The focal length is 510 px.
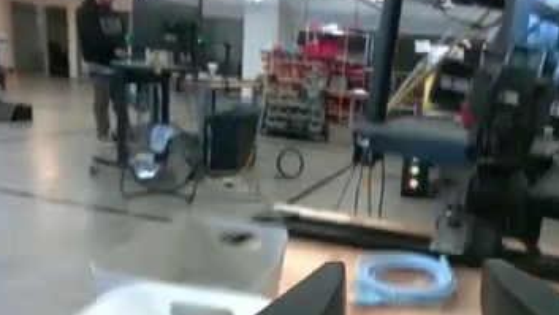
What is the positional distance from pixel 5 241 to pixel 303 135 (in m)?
2.991

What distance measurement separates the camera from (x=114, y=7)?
4873 mm

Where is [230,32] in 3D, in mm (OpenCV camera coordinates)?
(-454, -1230, 5314)

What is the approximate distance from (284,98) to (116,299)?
4.756 metres

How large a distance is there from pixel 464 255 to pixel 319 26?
4754mm

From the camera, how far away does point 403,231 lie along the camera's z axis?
0.903 meters

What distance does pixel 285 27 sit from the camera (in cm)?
537.3

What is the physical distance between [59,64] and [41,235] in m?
3.372

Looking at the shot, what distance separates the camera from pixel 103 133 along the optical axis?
4.916 meters

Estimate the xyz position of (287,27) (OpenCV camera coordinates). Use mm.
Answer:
(106, -1315, 5370)

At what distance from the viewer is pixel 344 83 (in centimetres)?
519.1

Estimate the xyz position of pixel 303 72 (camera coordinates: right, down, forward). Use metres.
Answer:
(0.256, -0.838, 5.158)

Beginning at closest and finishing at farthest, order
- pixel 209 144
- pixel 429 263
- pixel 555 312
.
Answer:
pixel 555 312 → pixel 429 263 → pixel 209 144

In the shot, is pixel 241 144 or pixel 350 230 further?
pixel 241 144

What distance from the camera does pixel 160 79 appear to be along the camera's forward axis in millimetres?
4278

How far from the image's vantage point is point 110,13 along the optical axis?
15.972 feet

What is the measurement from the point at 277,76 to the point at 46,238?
287.5 cm

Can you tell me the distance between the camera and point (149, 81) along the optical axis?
424.6 cm

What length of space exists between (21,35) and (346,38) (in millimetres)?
3282

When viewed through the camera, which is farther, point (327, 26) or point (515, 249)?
point (327, 26)

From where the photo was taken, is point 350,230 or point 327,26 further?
point 327,26

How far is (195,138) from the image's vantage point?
4.173 m

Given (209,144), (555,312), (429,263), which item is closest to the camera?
(555,312)
